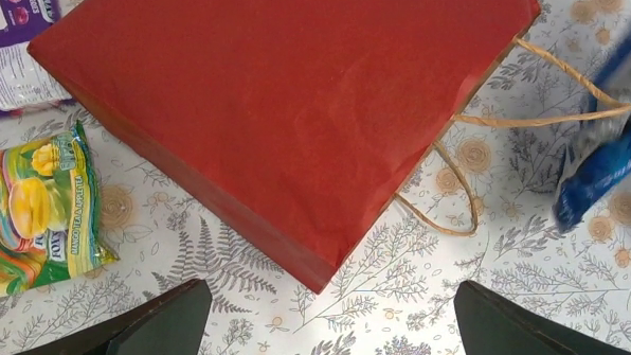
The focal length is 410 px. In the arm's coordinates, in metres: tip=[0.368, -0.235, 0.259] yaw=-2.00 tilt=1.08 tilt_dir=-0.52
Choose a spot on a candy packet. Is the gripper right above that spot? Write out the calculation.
Candy packet: at (42, 213)
Spot straight below the gripper: (295, 305)
Offset right in the picture ≈ -0.216 m
Offset up in the picture ≈ 0.075 m
Picture right, in the arm's axes = (cos(yaw), sin(yaw)) = (cos(-2.00), sin(-2.00)) = (-0.416, -0.909)
Picture up, in the arm's axes = (-sin(yaw), cos(yaw)) = (0.909, -0.416)
Move = offset right × picture right + offset up × picture up = -0.216 × (-0.416, -0.909) + 0.075 × (0.909, -0.416) = (0.158, 0.165) m
Goal = tip + move = (0.368, -0.235) + (0.158, 0.165) = (0.526, -0.070) m
Length of the move = √(0.158² + 0.165²) = 0.228 m
Lined up (within 0.02 m)? 0.228 ≥ 0.02, so no
